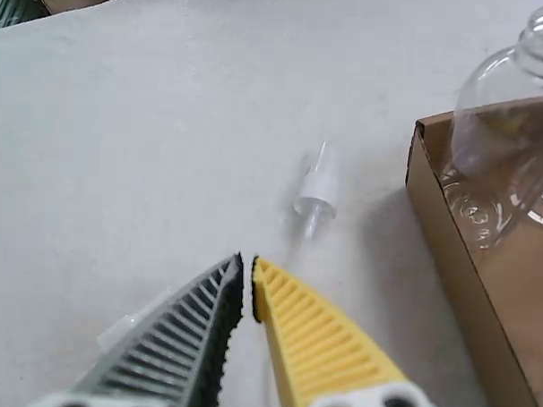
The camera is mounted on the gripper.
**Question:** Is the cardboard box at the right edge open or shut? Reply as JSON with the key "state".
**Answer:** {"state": "open"}

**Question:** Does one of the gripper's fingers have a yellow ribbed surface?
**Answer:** Yes, one of the fingers is yellow and ribbed.

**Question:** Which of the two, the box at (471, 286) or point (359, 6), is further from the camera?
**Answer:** point (359, 6)

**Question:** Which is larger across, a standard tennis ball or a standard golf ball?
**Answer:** A tennis ball

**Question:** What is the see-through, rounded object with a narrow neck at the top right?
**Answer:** A clear bottle

